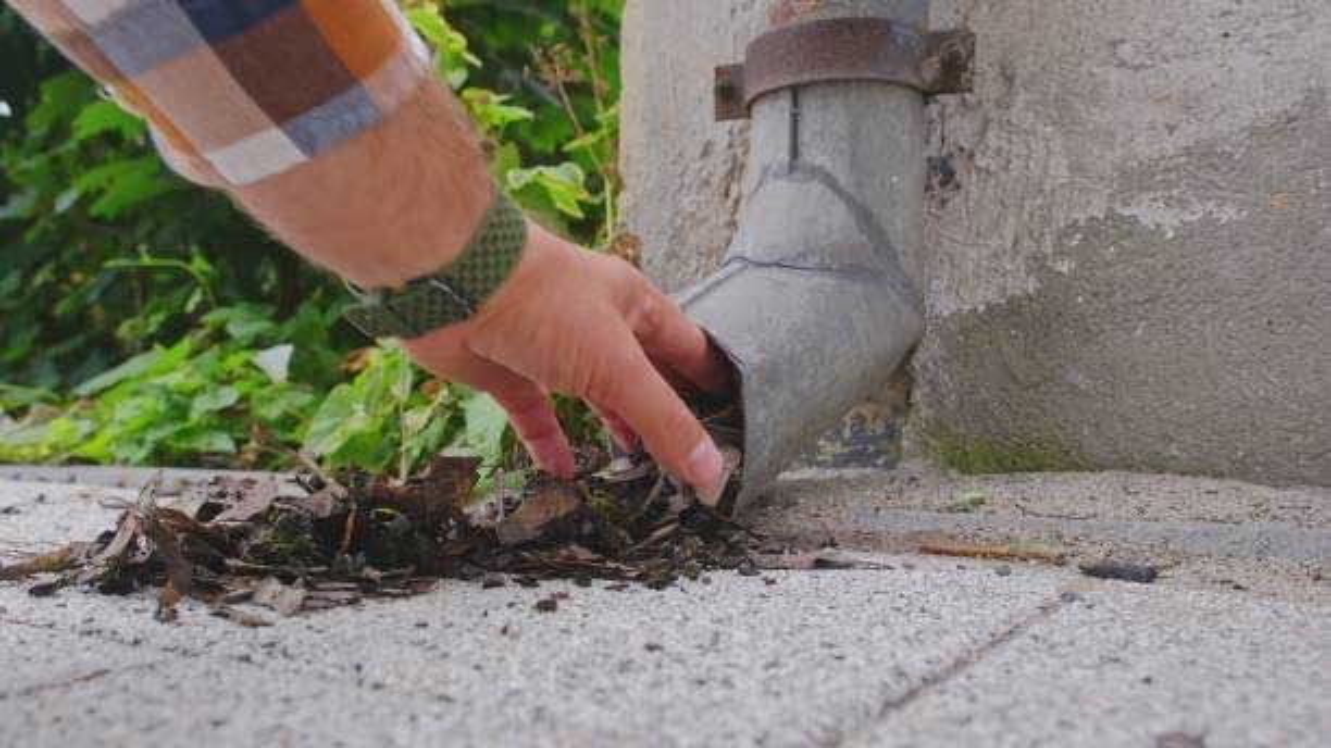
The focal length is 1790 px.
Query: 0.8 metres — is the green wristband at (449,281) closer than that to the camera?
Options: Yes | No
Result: Yes
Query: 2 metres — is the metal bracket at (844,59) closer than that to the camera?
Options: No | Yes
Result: Yes
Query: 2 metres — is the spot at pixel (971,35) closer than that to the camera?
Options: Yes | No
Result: Yes
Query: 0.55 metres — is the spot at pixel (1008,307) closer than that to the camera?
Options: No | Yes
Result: No
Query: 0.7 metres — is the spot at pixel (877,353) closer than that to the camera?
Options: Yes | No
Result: No
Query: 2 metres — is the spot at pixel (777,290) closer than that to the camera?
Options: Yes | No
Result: Yes
